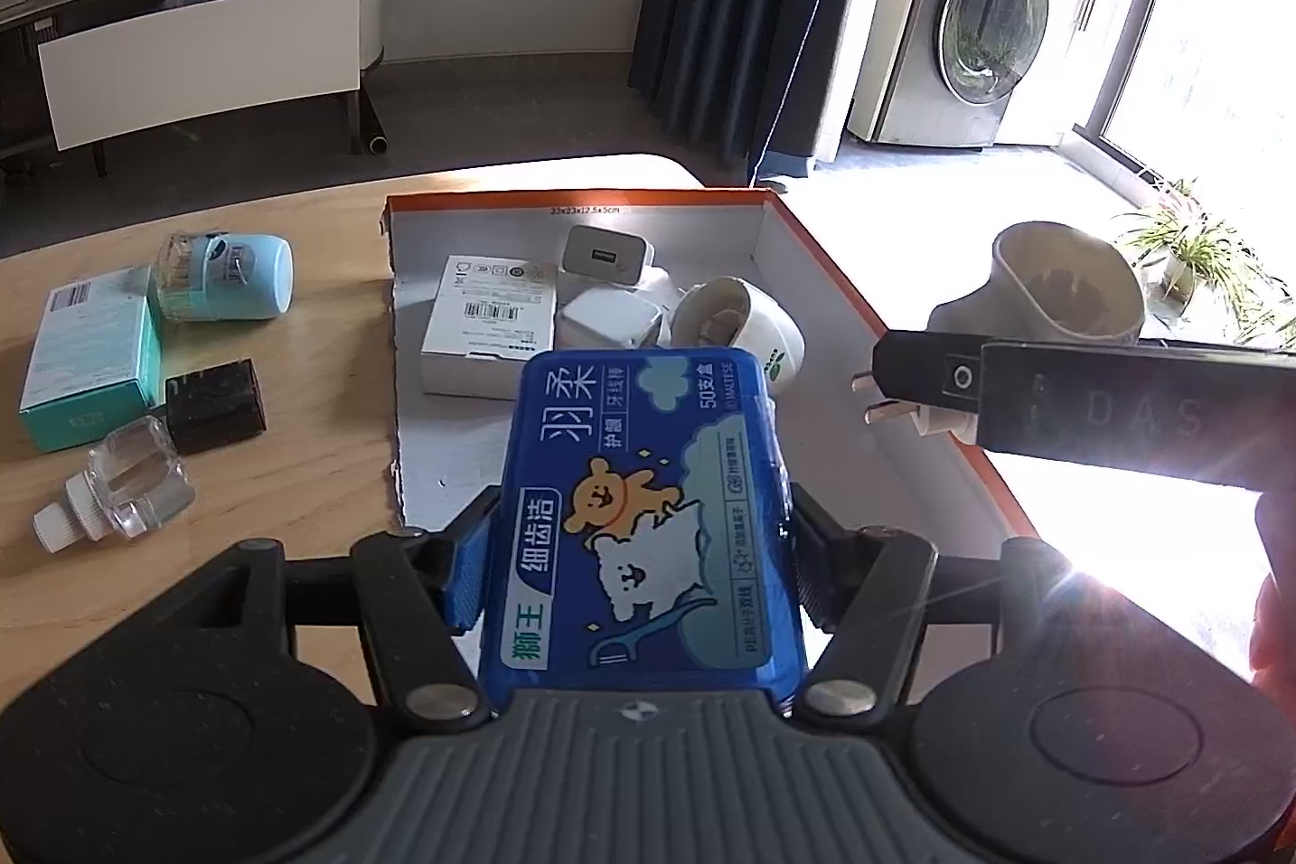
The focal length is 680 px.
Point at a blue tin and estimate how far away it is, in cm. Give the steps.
Position in the image: (639, 567)
Endpoints: (492, 529), (788, 525)
Size in the image = sqrt((788 - 492)**2 + (529 - 525)**2) = 296 px
Physical size ~ 5.4 cm
Depth = focal length * physical size / size in the image = 680 * 5.4 / 296 = 12.4 cm
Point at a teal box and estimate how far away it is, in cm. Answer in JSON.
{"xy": [97, 375], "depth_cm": 22.8}
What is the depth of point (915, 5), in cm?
142.1
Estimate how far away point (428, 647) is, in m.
0.070
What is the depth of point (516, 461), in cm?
13.0
